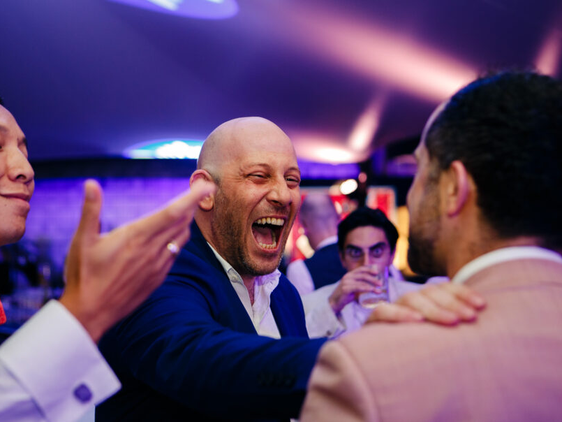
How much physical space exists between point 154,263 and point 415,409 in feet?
1.55

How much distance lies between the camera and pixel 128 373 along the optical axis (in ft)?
4.58

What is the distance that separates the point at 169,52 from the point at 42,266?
6.19 m

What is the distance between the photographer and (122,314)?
875 millimetres

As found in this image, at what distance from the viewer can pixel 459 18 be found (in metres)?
4.83

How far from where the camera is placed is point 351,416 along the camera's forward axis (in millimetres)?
755

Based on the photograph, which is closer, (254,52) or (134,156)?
(254,52)

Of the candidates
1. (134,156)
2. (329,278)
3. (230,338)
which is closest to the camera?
(230,338)

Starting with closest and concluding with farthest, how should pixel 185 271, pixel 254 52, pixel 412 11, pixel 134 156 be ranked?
pixel 185 271
pixel 412 11
pixel 254 52
pixel 134 156

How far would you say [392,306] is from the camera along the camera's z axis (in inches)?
34.1

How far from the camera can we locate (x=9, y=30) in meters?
5.28

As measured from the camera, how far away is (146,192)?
1024cm

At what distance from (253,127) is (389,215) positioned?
872cm

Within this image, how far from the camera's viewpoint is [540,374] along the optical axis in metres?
0.77

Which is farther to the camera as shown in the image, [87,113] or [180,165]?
[180,165]

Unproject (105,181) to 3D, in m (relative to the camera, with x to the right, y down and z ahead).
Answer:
(-3.63, -0.61, 10.20)

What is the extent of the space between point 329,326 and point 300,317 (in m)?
0.78

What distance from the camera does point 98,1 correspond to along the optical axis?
4860mm

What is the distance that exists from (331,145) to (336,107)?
211cm

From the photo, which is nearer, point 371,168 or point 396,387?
point 396,387

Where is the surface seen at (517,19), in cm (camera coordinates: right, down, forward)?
(223, -181, 476)

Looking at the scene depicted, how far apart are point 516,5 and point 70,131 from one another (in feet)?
23.3

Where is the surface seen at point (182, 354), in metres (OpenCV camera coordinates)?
(-0.22, 0.32, 1.10)
